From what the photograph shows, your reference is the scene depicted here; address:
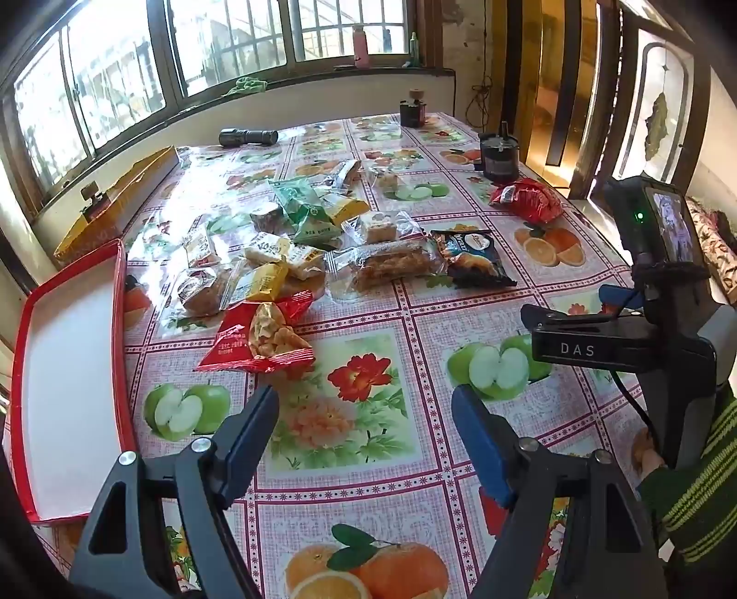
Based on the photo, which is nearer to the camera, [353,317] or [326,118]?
[353,317]

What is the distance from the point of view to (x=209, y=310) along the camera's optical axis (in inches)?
8.91

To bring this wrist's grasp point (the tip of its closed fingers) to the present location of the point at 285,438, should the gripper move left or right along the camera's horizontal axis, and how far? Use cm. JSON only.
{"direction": "left", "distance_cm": 5.1}

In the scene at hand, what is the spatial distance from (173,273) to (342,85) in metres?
1.18

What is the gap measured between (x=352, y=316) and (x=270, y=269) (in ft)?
0.26

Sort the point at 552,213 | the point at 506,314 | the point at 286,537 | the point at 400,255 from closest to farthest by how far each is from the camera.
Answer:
1. the point at 286,537
2. the point at 506,314
3. the point at 400,255
4. the point at 552,213

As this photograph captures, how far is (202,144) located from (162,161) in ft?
2.86

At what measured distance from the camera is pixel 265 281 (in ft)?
0.71

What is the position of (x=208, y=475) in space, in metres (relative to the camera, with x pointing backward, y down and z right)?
(-0.062, 0.047, -0.045)

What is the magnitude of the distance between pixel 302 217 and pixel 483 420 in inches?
9.77

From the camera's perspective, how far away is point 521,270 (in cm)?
23.8

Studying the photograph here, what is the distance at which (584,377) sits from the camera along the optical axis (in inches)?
6.50

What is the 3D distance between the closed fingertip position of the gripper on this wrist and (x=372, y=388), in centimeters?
5.5

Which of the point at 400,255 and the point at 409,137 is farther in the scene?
the point at 409,137

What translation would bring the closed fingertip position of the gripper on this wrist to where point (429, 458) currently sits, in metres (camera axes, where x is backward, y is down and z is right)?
(-0.019, 0.052, 0.038)

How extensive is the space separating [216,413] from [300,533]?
0.10 meters

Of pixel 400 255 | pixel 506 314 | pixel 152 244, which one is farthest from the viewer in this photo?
pixel 152 244

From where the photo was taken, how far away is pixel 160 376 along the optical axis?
191 millimetres

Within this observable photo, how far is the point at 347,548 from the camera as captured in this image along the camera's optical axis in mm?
116

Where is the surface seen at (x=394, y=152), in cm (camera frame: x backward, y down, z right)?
(-43.1, -27.4, 5.0)

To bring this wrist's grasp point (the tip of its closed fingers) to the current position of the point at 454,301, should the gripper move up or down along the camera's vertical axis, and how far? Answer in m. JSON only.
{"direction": "up", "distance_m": 0.043}

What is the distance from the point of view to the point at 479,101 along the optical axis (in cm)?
108.4

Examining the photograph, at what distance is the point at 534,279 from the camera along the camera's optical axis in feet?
0.75

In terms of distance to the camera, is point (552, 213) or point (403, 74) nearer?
point (552, 213)

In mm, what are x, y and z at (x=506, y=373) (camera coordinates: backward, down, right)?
(-178, 43, 99)

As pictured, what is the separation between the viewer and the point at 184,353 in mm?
205

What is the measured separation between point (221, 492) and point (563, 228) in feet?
1.25
